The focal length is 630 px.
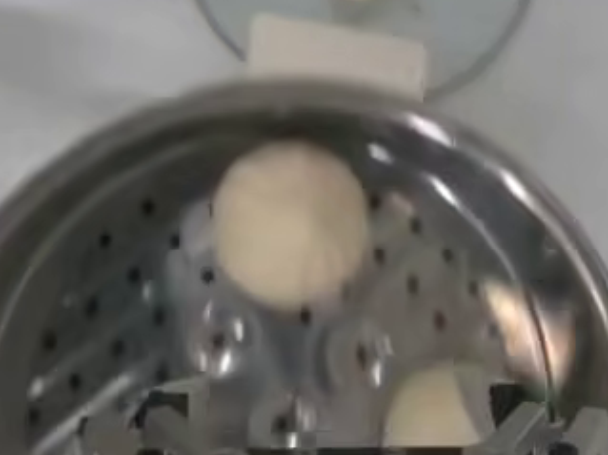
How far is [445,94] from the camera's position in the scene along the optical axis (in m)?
0.48

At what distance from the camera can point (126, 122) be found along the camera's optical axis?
241mm

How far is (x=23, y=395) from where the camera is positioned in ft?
0.96

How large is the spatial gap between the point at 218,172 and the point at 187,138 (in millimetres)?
39

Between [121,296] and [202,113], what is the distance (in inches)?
4.30

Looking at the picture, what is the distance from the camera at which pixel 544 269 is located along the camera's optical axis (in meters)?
0.28

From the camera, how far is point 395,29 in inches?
18.74

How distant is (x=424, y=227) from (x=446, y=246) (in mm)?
16

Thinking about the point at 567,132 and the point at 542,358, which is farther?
the point at 567,132

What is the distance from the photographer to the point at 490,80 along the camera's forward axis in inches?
19.15

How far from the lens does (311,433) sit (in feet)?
1.04

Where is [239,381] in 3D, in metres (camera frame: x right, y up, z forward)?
(-0.033, -0.077, 0.313)

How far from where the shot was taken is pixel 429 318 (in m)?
0.33

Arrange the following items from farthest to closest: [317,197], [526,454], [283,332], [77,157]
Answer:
[283,332]
[317,197]
[77,157]
[526,454]

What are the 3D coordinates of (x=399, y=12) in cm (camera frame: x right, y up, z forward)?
(7.2, 16.2, 47.8)

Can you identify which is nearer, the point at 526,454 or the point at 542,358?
the point at 526,454

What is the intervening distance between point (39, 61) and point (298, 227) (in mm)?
278

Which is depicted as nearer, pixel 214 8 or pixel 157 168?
pixel 157 168

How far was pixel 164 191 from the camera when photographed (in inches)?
12.14

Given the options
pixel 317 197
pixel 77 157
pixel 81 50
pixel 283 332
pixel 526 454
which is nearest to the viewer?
pixel 526 454

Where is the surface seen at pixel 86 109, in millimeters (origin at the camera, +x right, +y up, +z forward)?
(-155, 84, 451)

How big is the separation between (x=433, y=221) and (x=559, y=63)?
24.9 centimetres

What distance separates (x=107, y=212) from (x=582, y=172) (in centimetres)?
36.7
